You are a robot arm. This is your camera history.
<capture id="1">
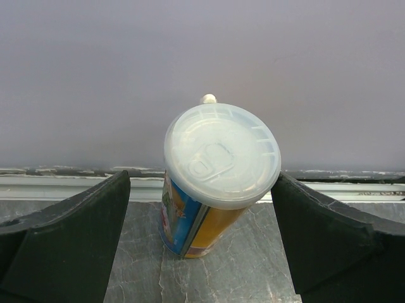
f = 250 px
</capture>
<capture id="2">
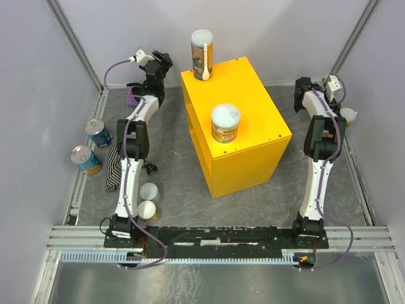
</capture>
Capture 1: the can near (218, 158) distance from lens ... 12.9 centimeters.
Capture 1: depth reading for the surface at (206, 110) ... 14.6 centimeters.
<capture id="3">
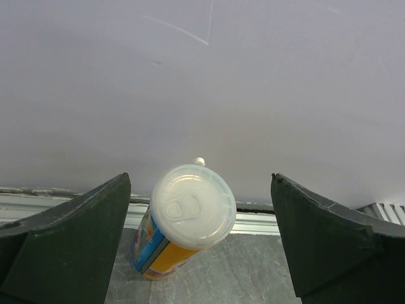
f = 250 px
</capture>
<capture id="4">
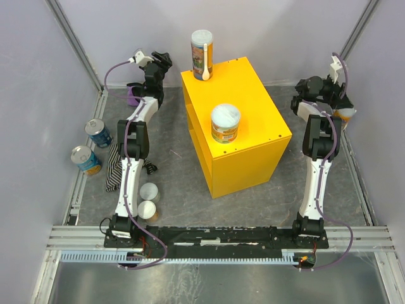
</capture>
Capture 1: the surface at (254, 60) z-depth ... 19.7 centimeters.
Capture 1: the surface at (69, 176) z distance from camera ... 30.8 centimeters.
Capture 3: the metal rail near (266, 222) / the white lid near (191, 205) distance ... 29.0 centimeters.
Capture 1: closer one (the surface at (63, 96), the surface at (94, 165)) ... The surface at (63, 96).
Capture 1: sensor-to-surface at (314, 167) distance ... 38.5 centimeters.
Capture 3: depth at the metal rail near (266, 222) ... 43.1 centimeters.
